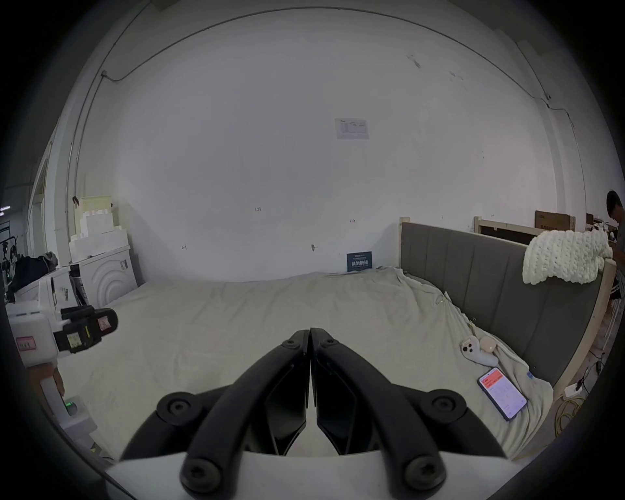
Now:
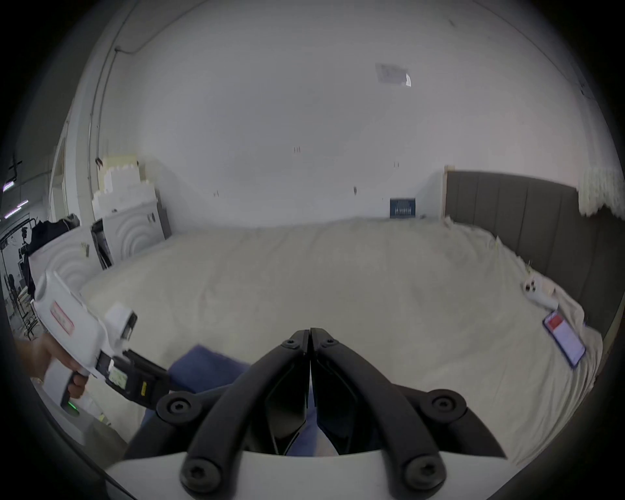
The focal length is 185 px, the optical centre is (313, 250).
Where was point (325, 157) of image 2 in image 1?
[284, 217]
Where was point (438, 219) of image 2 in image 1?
[393, 271]
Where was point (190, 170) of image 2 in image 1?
[160, 220]
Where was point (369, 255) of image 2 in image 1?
[317, 323]
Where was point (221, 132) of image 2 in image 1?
[189, 187]
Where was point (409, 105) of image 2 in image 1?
[366, 159]
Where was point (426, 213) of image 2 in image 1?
[383, 264]
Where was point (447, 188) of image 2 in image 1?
[401, 239]
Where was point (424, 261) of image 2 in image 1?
[365, 329]
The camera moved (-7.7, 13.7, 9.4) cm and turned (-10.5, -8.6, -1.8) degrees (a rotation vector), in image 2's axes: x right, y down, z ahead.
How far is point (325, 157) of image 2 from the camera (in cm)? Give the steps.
In image 1: (284, 217)
Lens distortion: too large to triangulate
Estimated depth ≈ 105.3 cm
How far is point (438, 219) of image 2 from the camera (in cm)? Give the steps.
In image 1: (393, 271)
Lens distortion: too large to triangulate
Estimated depth ≈ 89.4 cm
